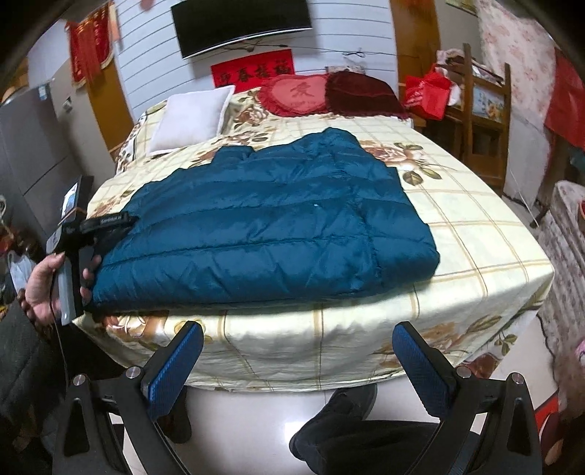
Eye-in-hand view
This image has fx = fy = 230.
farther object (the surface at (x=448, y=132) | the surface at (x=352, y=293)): surface at (x=448, y=132)
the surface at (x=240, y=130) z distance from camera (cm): 97
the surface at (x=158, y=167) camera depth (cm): 69
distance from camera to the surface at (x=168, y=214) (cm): 26
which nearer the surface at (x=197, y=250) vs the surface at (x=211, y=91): surface at (x=197, y=250)
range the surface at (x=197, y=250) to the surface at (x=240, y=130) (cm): 100
